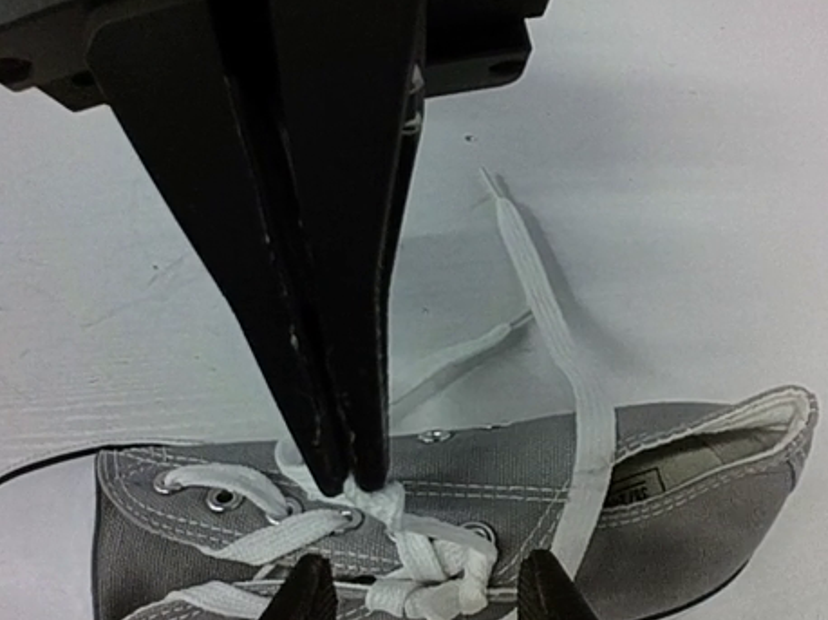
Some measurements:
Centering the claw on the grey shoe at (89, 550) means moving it 9.0 centimetres to the left and 3.9 centimetres down.
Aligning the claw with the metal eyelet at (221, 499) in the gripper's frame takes 5.5 centimetres to the left and 3.3 centimetres down.
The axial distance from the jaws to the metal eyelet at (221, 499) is 4.3 centimetres.
